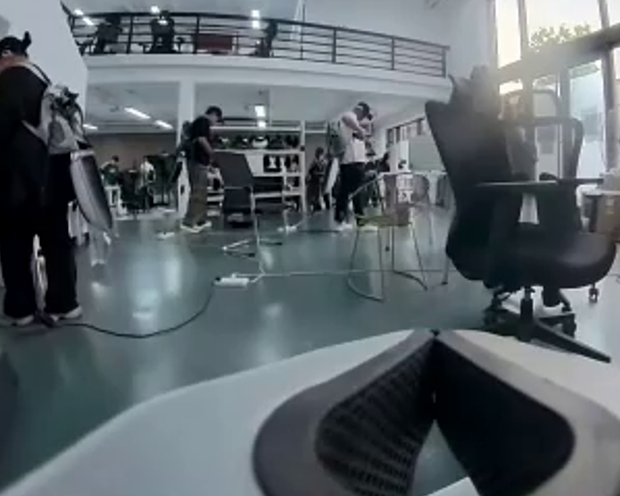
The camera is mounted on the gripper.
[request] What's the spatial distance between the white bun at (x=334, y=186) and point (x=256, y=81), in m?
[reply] This image doesn't seem to have a white bun in it.
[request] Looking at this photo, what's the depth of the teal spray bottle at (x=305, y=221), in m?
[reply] I can't find the teal spray bottle in this picture.
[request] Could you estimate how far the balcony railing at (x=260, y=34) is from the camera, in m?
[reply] 5.20 meters
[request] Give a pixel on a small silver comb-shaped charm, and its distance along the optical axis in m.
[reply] I'd need a view that shows the small silver comb-shaped charm, and this one doesn't.
